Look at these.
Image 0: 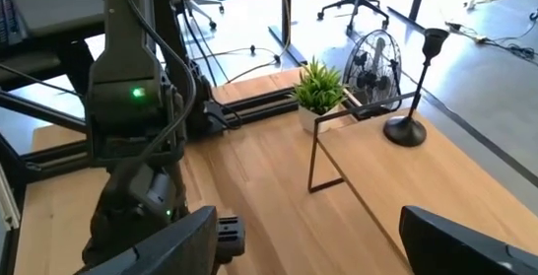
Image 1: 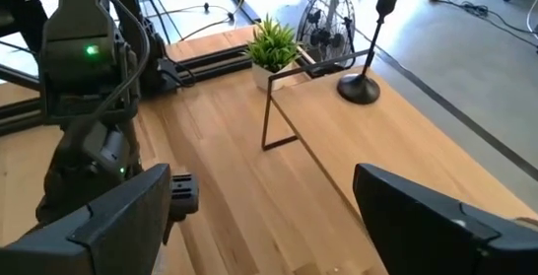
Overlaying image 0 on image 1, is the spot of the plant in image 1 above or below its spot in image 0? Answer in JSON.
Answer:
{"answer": "above"}
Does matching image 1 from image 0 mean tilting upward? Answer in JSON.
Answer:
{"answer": "no"}
